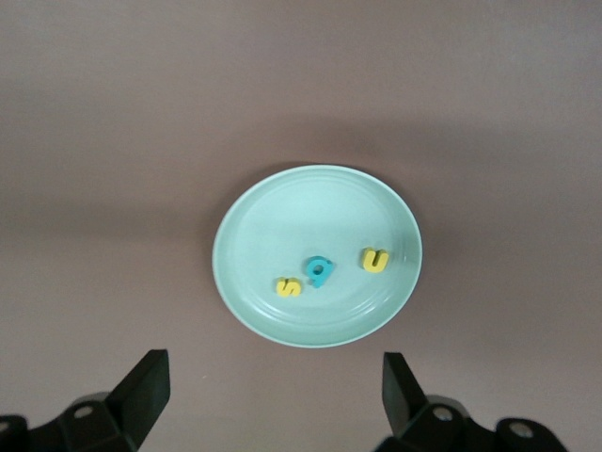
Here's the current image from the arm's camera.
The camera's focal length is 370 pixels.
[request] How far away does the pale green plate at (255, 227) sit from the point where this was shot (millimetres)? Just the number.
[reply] 346
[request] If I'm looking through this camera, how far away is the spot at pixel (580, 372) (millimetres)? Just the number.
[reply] 446
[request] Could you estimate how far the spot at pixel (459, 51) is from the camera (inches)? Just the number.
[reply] 12
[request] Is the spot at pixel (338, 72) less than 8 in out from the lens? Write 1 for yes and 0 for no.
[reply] 0
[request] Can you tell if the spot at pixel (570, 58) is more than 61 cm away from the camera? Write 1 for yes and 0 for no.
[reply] 0
